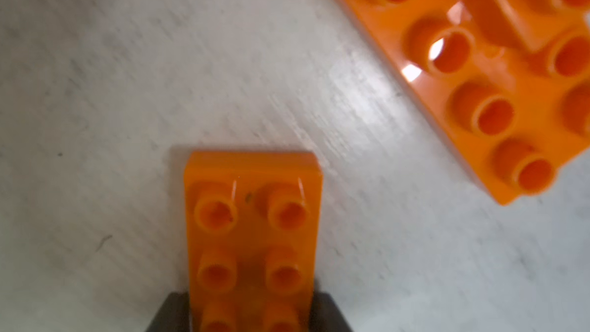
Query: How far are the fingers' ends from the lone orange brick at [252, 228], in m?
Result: Something like 0.032 meters.
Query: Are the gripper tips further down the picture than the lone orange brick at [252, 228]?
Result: Yes.
